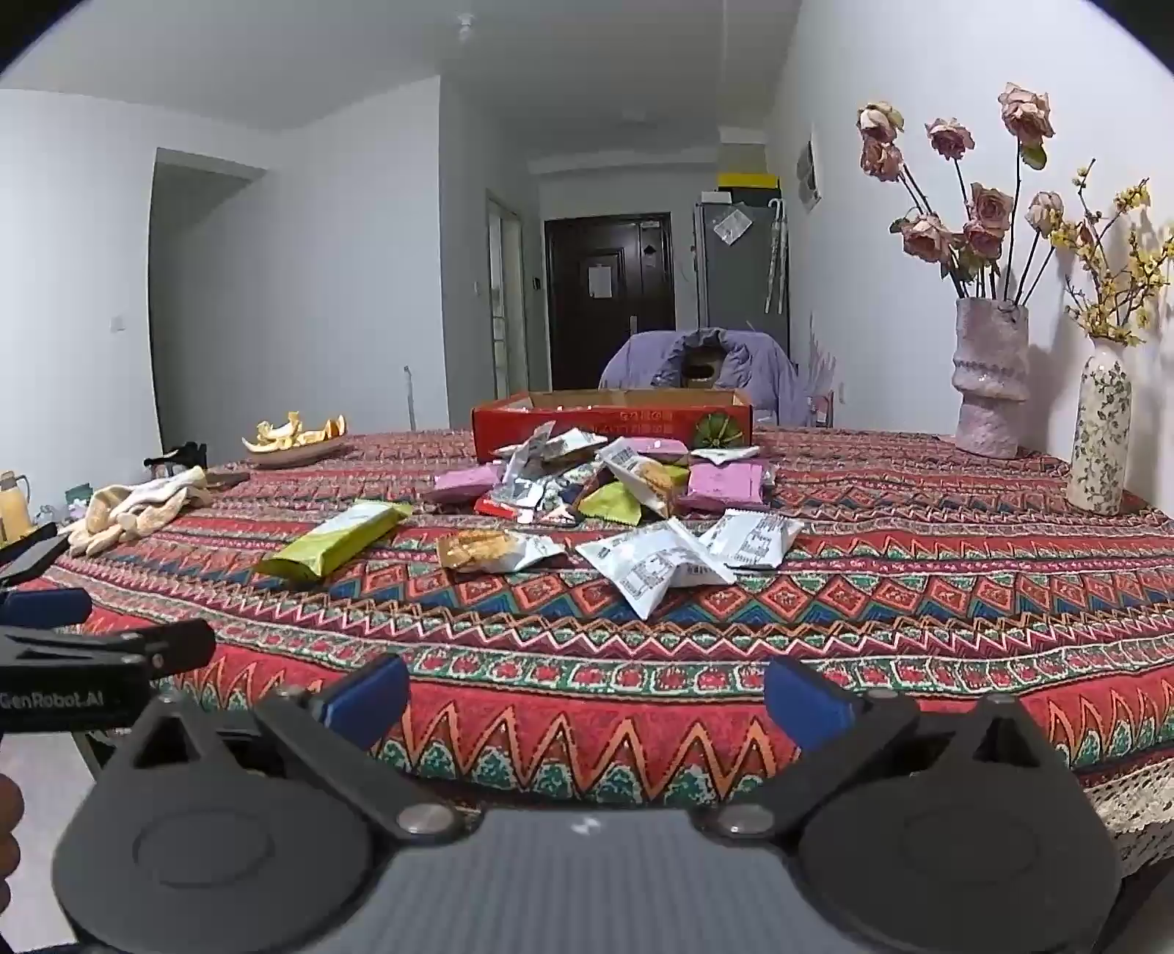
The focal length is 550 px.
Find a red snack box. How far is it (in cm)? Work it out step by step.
Location: (695, 415)
Edge pixels: (472, 428), (751, 412)
Size in pixels = sqrt((751 - 472)**2 + (428 - 412)**2) = 279 px
Actual size ~ 32.3 cm
Depth = focal length * actual size / size in pixels = 550 * 32.3 / 279 = 63.7 cm
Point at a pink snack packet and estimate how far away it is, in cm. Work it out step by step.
Location: (735, 485)
Edge pixels: (688, 487), (762, 485)
Size in pixels = sqrt((762 - 688)**2 + (487 - 485)**2) = 74 px
Actual size ~ 6.4 cm
Depth = focal length * actual size / size in pixels = 550 * 6.4 / 74 = 47.6 cm
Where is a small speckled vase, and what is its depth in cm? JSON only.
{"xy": [992, 329], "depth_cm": 58.2}
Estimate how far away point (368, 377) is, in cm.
303.6
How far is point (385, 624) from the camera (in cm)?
28.4
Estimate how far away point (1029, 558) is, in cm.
31.1
